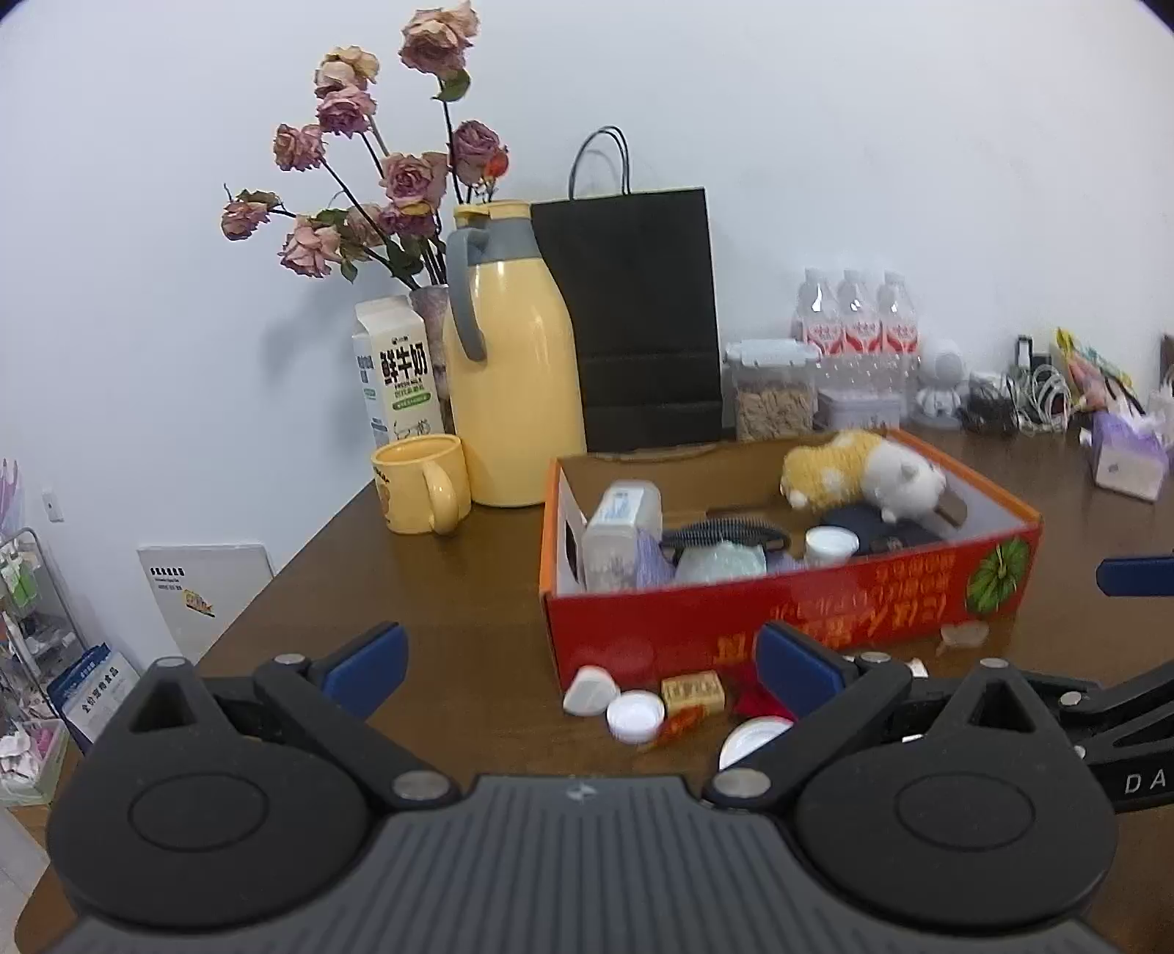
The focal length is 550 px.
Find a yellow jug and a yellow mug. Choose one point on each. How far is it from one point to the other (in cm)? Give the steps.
Yellow jug: at (513, 366), depth ≈ 51.5 cm
Yellow mug: at (423, 480), depth ≈ 49.8 cm
Difference in the image plane ≈ 13.7 cm
Depth difference = 51.5 − 49.8 = 1.7 cm
Straight-line distance = √(difference in the image plane² + depth difference²) = √(13.7² + 1.7²) = 13.8 cm
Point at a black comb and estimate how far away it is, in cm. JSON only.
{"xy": [723, 532], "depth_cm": 32.7}
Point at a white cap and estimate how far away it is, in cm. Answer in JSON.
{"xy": [636, 716], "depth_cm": 26.4}
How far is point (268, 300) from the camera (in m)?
0.743
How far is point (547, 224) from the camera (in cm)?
60.5
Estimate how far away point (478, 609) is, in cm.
39.2
